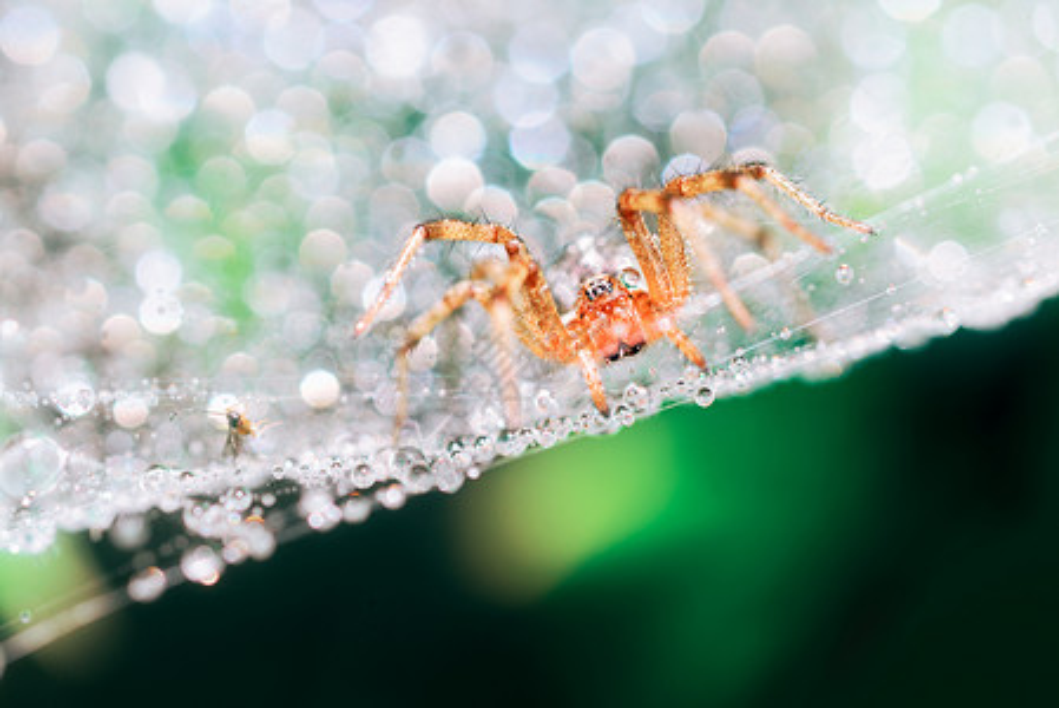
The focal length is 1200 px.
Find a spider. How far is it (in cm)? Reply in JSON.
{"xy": [604, 298], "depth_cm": 5.3}
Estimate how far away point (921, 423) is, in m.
0.037
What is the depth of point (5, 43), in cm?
5.7
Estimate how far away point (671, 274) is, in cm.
5.3
